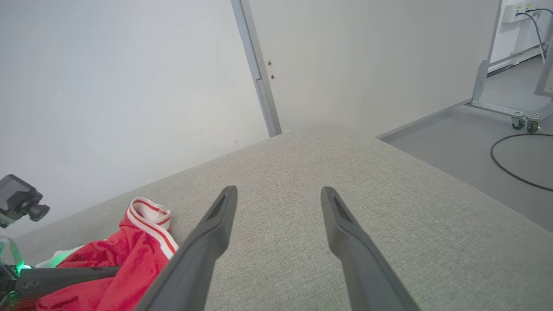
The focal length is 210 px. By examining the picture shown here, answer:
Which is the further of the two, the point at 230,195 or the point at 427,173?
the point at 427,173

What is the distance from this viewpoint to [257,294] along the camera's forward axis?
180 mm

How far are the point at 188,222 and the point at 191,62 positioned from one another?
13.84 inches

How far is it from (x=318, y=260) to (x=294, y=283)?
2.9 cm

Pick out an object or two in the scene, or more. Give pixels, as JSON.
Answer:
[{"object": "garment", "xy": [124, 269]}]

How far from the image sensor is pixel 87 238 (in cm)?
30.0

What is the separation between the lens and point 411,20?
663mm

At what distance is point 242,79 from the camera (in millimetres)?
509

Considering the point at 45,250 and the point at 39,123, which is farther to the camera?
the point at 39,123

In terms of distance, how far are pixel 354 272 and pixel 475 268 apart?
0.162 meters

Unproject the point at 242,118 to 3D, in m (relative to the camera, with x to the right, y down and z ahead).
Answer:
(-0.085, -0.092, 0.545)

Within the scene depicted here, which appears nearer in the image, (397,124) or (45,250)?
(45,250)

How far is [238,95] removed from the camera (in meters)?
0.519

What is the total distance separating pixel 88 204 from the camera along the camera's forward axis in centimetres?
49.3

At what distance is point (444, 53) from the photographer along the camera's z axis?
0.759 m

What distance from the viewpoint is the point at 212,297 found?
18.5 centimetres

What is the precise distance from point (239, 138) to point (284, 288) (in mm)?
427

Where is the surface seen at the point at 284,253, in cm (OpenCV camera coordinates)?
(0.8, 9.6, 20.5)
